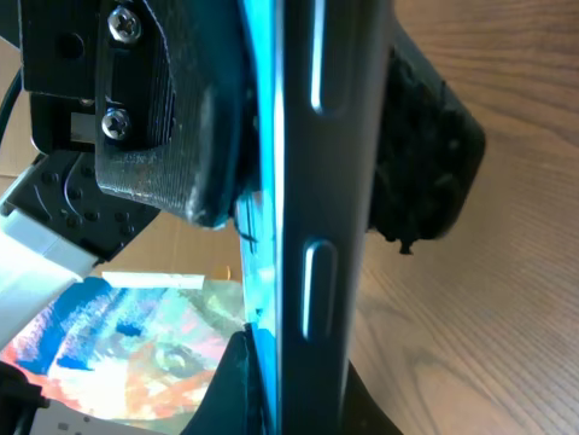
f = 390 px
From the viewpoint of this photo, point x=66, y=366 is 977 mm away.
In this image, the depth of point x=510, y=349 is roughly 284 mm.
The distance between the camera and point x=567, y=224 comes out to 254 mm.
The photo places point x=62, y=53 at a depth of 95 mm.
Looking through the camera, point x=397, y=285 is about 410 mm away.
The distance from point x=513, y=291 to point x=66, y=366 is 1059 mm.
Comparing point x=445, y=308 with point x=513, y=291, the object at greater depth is point x=445, y=308.
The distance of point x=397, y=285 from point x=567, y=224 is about 181 mm.
